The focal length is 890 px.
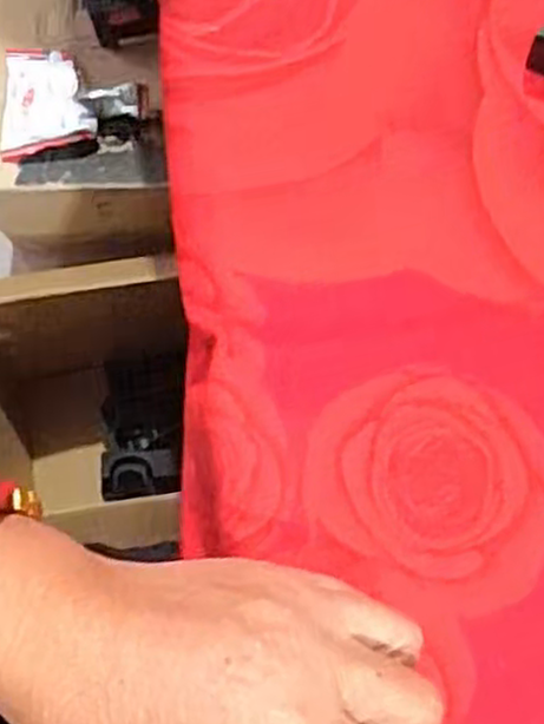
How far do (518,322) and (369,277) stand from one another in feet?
0.213

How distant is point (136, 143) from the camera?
2.525 ft

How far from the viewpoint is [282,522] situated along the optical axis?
0.337 m

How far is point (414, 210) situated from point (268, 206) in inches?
2.54

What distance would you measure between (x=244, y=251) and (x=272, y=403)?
0.240ft

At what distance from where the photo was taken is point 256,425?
13.77 inches

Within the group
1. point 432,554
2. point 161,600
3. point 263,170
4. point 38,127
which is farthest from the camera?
point 38,127

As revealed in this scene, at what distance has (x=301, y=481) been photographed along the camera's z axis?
1.119 feet

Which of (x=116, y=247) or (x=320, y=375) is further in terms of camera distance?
(x=116, y=247)

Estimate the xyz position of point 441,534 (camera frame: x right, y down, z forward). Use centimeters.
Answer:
(6.4, 6.5, 33.1)

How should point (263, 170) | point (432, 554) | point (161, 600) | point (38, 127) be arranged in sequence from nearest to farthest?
point (161, 600)
point (432, 554)
point (263, 170)
point (38, 127)

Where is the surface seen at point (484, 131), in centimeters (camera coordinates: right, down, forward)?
(9.7, -10.5, 39.7)

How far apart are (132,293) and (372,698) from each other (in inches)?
20.28

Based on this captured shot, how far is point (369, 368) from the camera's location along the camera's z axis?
0.356 metres

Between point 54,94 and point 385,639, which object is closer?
point 385,639

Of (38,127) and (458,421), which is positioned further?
(38,127)

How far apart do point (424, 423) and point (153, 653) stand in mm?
141

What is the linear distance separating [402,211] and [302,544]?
0.500 ft

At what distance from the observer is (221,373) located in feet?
1.180

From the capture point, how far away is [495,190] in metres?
0.386

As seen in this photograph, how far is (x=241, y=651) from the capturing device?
0.260 metres

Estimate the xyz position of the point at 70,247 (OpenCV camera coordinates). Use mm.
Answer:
(-195, -112, 870)

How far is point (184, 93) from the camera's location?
1.372ft
